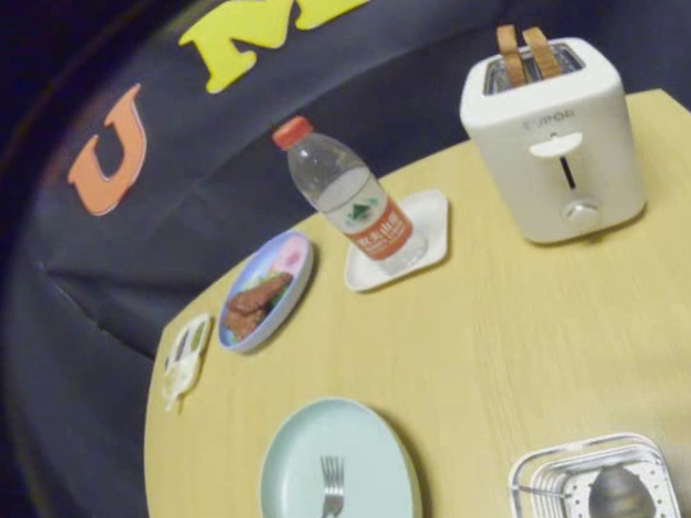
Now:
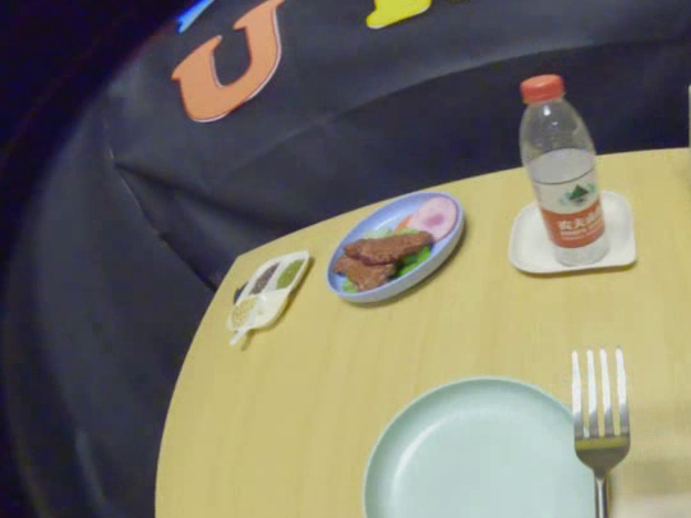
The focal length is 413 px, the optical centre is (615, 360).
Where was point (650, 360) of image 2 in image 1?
[459, 352]
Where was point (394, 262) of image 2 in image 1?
[262, 308]
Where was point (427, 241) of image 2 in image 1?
[285, 281]
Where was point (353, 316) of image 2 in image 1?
[243, 364]
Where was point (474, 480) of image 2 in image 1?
[337, 494]
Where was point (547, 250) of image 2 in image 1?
[371, 265]
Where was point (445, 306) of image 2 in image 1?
[303, 338]
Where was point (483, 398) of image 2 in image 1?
[328, 418]
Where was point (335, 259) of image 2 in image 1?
[223, 315]
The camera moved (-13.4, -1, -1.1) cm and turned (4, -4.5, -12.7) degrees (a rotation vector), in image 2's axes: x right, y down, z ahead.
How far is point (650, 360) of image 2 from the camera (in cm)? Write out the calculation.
In image 1: (459, 352)
Lens distortion: too large to triangulate
Depth by eye ≈ 35.3 cm
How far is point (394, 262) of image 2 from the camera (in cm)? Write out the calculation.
In image 1: (262, 308)
Lens distortion: too large to triangulate
Depth by eye ≈ 43.0 cm
